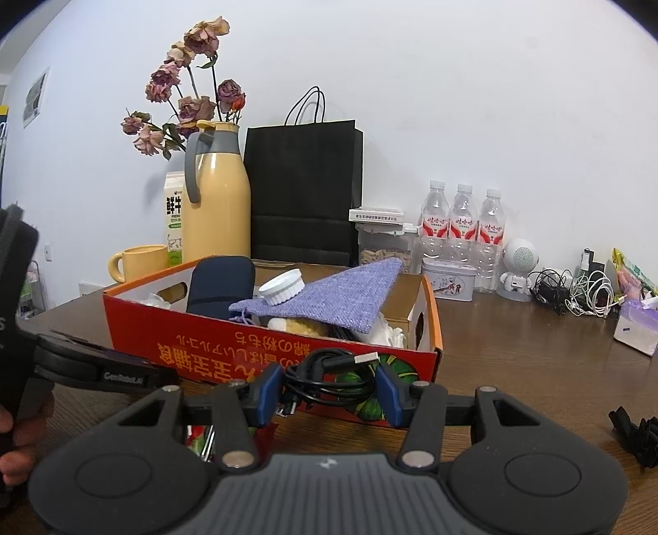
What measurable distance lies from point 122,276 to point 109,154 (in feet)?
2.264

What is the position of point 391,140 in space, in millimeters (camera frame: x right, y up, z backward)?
(136, 348, -608)

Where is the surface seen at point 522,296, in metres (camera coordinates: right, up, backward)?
(0.415, 0.002, -0.566)

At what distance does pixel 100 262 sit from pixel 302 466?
1.283 m

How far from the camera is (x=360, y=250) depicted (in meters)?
0.575

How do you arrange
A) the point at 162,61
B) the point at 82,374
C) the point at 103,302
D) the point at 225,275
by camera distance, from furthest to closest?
the point at 162,61 → the point at 103,302 → the point at 225,275 → the point at 82,374

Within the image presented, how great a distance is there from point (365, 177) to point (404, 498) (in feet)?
2.223

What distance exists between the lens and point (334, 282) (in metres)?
0.262

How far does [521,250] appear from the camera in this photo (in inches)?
21.19

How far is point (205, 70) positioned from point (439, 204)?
0.748 metres

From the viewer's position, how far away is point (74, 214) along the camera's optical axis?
0.940 m

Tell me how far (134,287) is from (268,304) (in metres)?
0.177

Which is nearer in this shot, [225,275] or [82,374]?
[82,374]

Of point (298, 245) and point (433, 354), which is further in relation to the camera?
point (298, 245)

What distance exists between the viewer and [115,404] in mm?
202

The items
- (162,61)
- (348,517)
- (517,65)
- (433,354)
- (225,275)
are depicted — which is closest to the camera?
(348,517)

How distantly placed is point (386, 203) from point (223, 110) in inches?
16.02

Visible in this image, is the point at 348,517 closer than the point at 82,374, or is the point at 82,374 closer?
the point at 348,517

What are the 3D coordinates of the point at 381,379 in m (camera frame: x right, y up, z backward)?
(0.020, -0.033, -0.117)

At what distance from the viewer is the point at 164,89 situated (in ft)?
1.674

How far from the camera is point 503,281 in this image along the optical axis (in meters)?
0.591

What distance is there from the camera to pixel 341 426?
215mm

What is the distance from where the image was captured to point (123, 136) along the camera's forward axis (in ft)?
2.545
